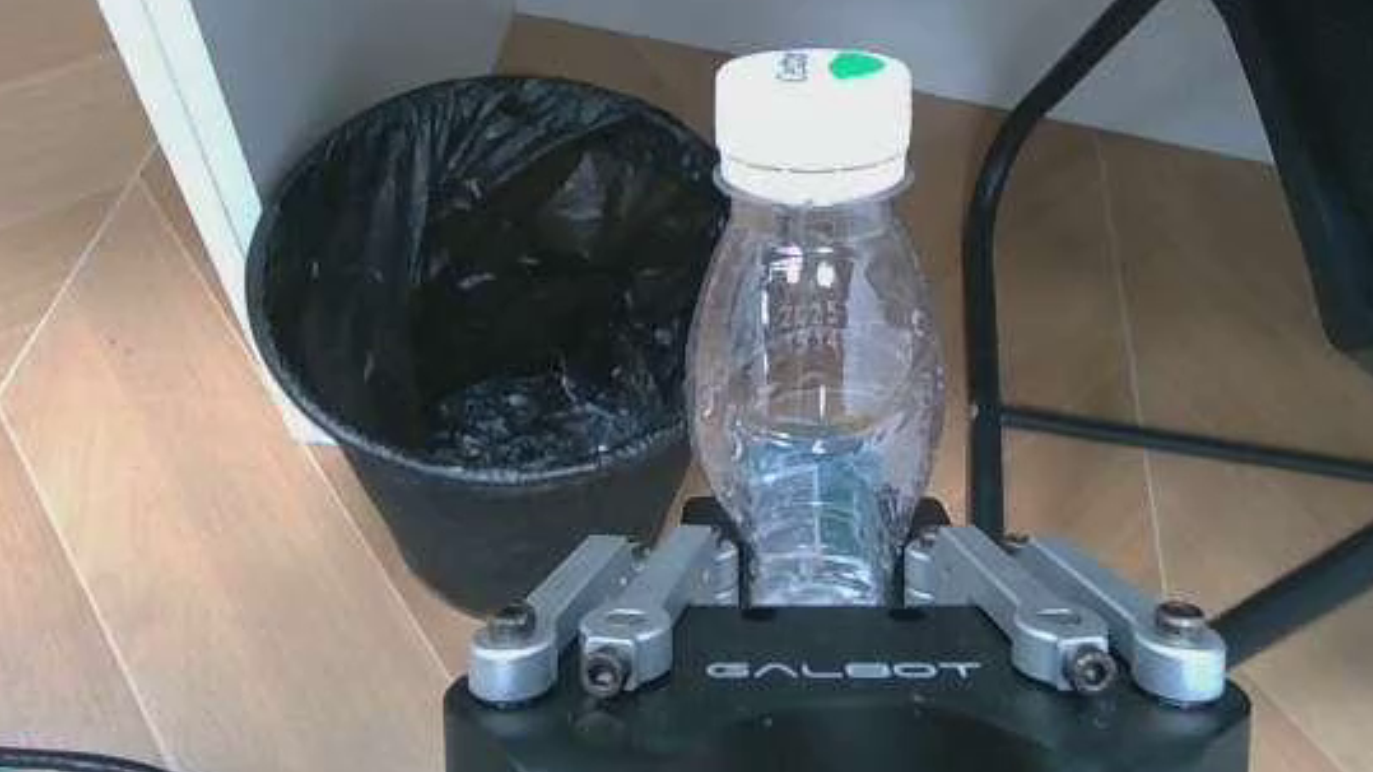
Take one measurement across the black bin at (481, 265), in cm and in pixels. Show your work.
Physical size ≈ 31.7 cm
Edge pixels: (433, 588), (510, 77)
Size in pixels = √((510 - 433)² + (588 - 77)²) = 517 px
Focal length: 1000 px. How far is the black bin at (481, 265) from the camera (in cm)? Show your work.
Distance = focal length × physical size / size in pixels = 1000 × 31.7 / 517 = 61.3 cm
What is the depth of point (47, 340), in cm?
73.9
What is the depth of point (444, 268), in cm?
63.7
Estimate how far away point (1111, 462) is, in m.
0.80
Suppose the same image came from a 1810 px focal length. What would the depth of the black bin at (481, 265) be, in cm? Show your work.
Distance = focal length × physical size / size in pixels = 1810 × 31.7 / 517 = 111.0 cm
